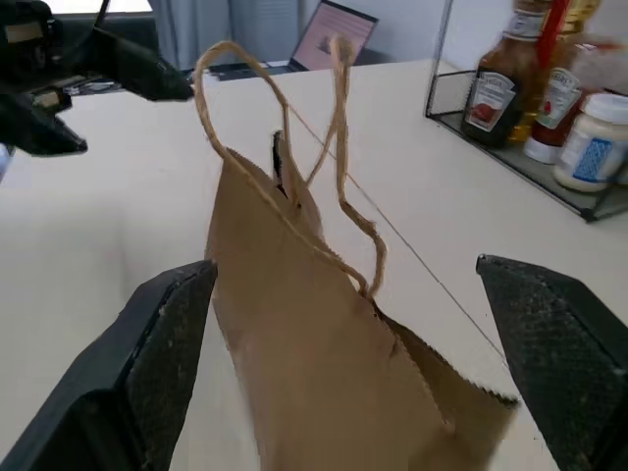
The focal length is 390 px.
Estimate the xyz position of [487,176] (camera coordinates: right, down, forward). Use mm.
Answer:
(221, -73, 487)

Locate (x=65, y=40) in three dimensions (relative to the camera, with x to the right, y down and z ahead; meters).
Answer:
(-0.146, -0.115, 0.228)

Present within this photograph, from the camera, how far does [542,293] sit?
7.6 cm

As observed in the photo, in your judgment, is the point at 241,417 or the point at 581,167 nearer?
the point at 241,417

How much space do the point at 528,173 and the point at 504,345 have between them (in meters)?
0.48

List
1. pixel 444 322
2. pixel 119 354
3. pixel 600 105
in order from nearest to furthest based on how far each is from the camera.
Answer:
pixel 119 354
pixel 444 322
pixel 600 105

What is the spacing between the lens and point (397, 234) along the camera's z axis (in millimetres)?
390

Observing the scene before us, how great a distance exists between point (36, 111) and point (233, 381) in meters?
0.20

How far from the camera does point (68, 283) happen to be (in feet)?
1.08

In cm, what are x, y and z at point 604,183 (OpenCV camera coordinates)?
(33.5, -5.7, 43.9)

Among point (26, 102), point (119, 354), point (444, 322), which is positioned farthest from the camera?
point (444, 322)

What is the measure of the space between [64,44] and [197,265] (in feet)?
0.71

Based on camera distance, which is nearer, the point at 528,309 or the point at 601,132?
the point at 528,309

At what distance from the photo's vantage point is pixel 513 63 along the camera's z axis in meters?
0.48

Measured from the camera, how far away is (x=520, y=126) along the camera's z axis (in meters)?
0.53

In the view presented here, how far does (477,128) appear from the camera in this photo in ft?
1.77

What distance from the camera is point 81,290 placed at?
0.32 m

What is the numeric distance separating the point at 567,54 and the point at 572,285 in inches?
20.51

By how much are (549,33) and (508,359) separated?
0.53 m

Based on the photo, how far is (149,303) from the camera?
0.237 ft

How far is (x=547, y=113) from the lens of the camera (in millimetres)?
490

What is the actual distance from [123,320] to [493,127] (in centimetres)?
55.6

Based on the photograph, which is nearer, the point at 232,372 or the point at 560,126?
the point at 232,372
